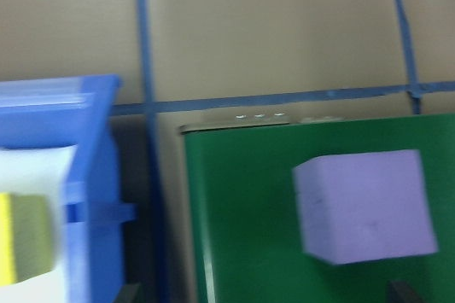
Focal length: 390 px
[INFO] the purple foam-looking cube located at (363, 209) depth value: 241 millimeters
[INFO] grip width for the purple foam-looking cube located at (363, 209): 80 millimeters
[INFO] farther item, the yellow cube located at (2, 230) vs the blue rectangular plastic bin: the blue rectangular plastic bin
[INFO] estimated 3D distance, the purple foam-looking cube located at (363, 209) to the blue rectangular plastic bin located at (58, 113): 218 millimeters
